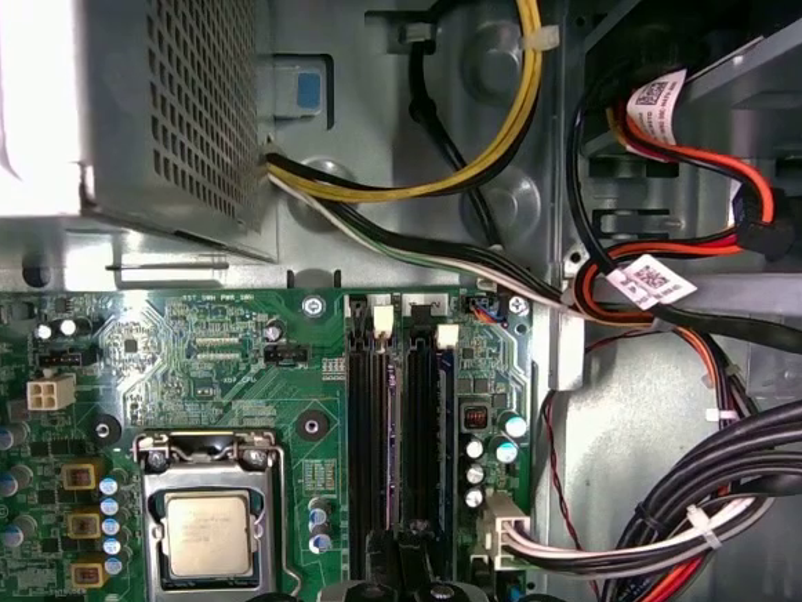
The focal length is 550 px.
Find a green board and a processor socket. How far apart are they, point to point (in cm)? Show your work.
Green board: pixel (228, 374), depth ≈ 19.7 cm
Processor socket: pixel (206, 530), depth ≈ 19.6 cm
Gap across the image ≈ 5.7 cm
Depth gap = 19.7 - 19.6 = 0.1 cm
Total distance = sqrt(gap across the image^2 + depth gap^2) = sqrt(5.7^2 + 0.1^2) = 5.7 cm
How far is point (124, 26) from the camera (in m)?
0.06
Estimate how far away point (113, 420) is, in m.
0.20
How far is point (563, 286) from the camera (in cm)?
20.1
